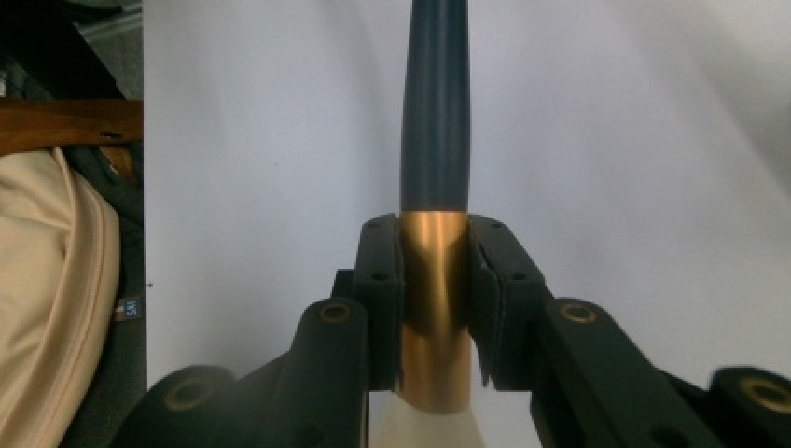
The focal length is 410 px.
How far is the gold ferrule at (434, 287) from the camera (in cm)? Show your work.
Real span ≈ 4.2 cm
Edge pixels: (434, 211), (434, 411)
Span in the image = 411 − 211 = 200 px
Distance from the camera = focal length × real span ÷ span in the image = 410 × 4.2 ÷ 200 = 8.6 cm
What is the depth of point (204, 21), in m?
0.22
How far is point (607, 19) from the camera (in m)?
0.20
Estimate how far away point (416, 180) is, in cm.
7.9
